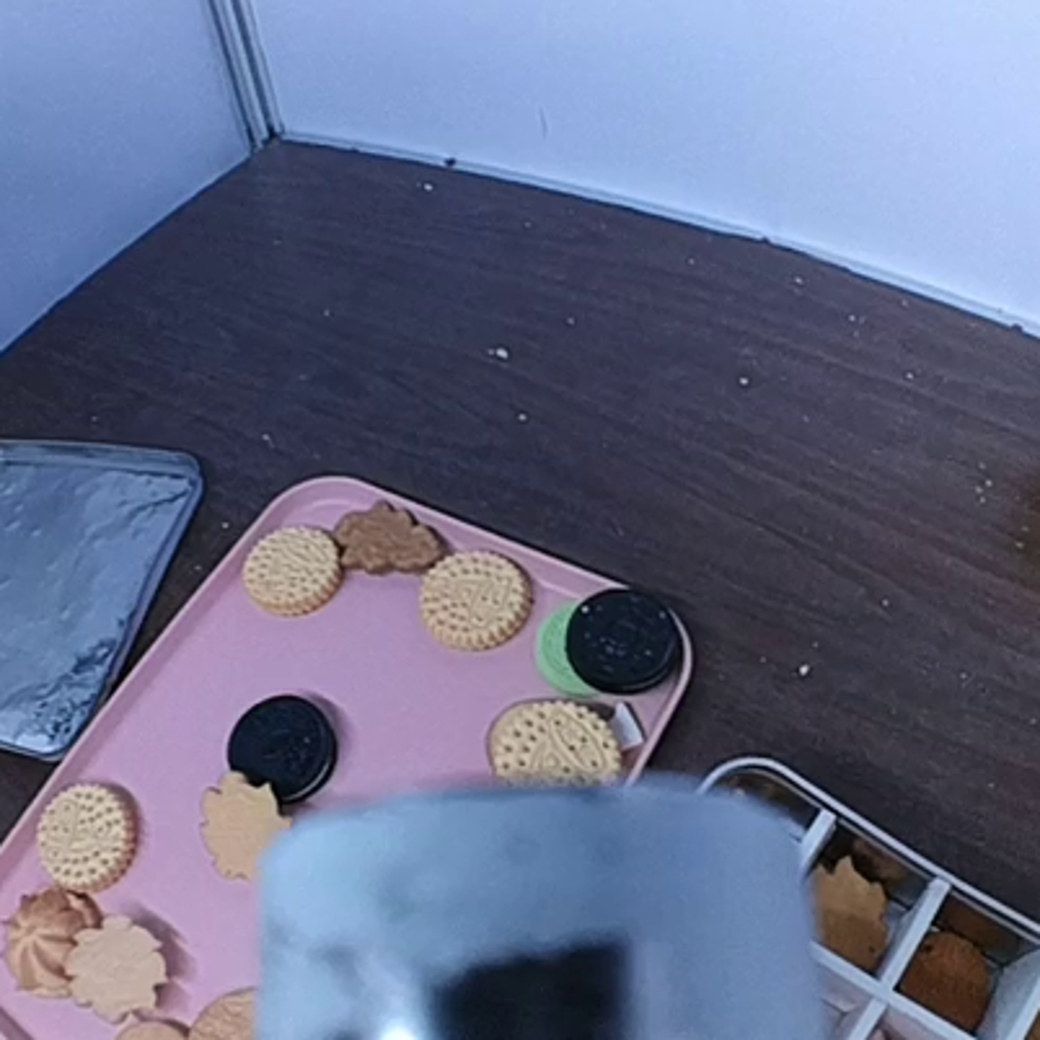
What's the grasp width for the tan cookie at pixel [474, 596], in millimeters? Approximately 49mm.
In the actual world, the square foil tray at pixel [3, 622] is how far from the pink tray at pixel [412, 704], in millimeters? The distance is about 236mm.
